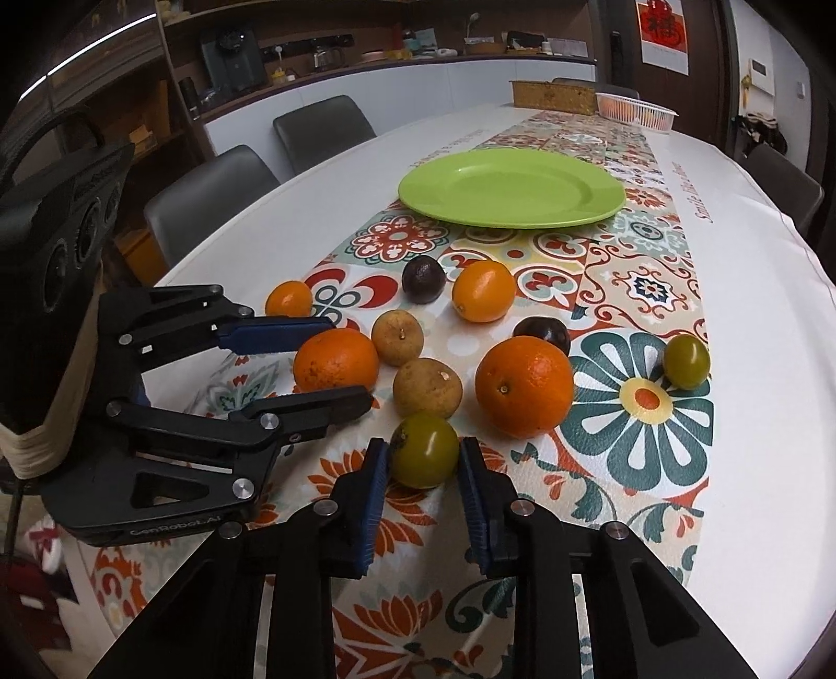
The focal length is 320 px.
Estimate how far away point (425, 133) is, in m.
0.55
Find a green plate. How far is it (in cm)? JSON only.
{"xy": [486, 187], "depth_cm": 28.8}
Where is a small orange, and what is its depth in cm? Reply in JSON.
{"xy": [486, 286], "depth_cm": 15.8}
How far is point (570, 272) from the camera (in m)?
0.19
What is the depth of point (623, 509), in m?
0.10
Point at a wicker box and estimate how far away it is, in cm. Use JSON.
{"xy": [529, 93], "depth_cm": 69.2}
